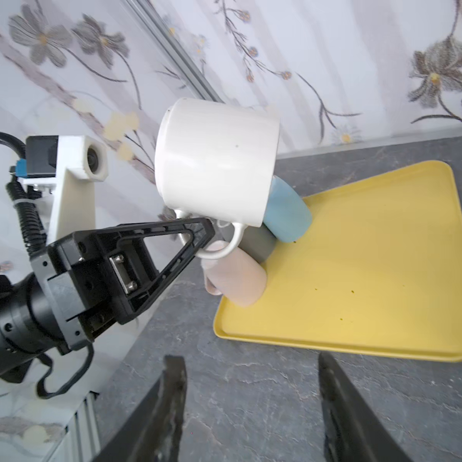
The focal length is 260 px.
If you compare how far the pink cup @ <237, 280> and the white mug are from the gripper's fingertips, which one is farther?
The pink cup

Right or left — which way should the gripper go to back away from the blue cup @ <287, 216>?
Left

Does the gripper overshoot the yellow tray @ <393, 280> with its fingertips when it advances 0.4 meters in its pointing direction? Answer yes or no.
Yes

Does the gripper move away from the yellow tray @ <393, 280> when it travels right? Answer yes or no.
No

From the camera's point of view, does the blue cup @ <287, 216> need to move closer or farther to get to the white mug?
Closer

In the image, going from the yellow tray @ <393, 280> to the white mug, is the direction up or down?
Up

